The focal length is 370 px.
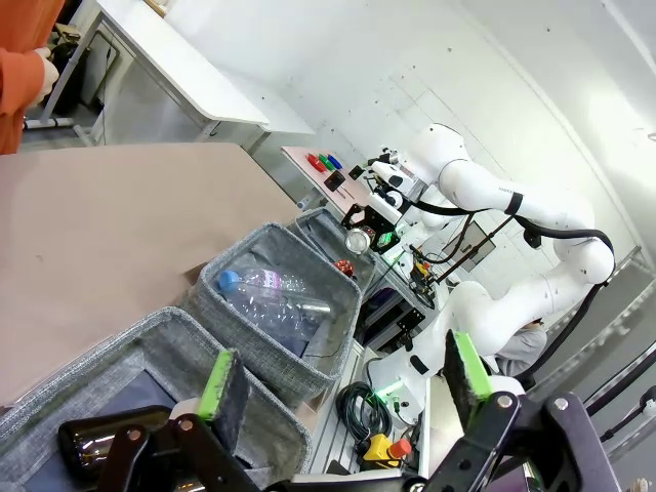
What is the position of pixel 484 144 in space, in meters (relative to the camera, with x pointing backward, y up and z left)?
(-2.985, 0.948, -1.376)

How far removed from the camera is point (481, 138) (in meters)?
2.975

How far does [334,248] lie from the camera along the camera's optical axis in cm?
103.2

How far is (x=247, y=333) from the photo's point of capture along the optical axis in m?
0.428

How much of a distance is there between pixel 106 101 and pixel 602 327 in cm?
427.8

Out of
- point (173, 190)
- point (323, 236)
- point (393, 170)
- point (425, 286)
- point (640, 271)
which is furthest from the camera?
point (640, 271)

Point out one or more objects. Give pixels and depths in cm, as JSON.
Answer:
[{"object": "brown bottles", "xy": [87, 446], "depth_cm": 21.5}]

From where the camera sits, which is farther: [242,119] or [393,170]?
[242,119]

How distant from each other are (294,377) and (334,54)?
3161mm

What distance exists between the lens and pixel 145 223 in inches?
21.19

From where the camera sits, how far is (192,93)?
1.132 meters

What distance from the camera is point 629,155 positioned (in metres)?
2.360

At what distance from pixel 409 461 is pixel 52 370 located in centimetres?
83.4

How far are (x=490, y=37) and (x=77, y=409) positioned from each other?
350.3cm

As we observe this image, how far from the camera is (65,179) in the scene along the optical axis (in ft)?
1.464

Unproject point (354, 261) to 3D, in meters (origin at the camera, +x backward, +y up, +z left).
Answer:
(-1.036, -0.029, -0.073)

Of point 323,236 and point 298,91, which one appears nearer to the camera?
point 323,236

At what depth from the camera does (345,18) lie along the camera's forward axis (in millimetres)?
2710
